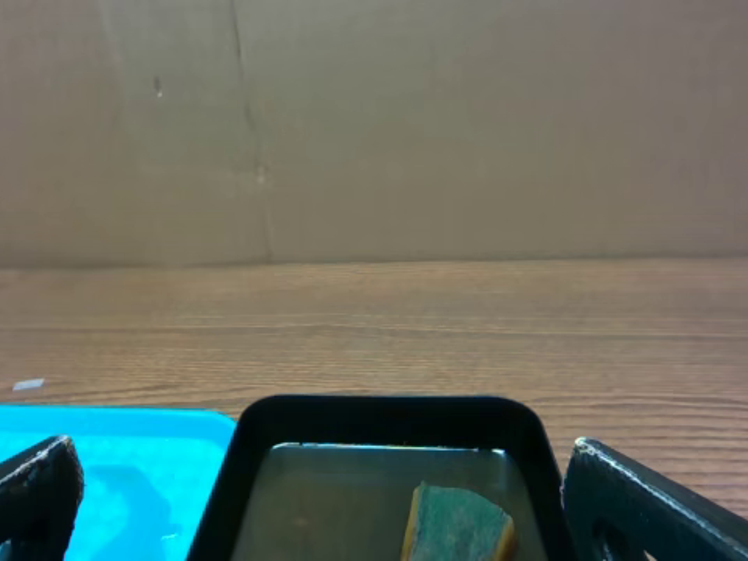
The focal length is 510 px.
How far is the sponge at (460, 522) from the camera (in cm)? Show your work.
Real span ≈ 5.1 cm
Edges: (409, 522), (511, 522)
Span in pixels = 511 - 409 = 102 px
Distance from the camera = focal length · real span / span in pixels = 510 · 5.1 / 102 = 25.5 cm
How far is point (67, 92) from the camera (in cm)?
59.2
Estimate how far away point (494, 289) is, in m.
0.54
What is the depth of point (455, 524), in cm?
25.2
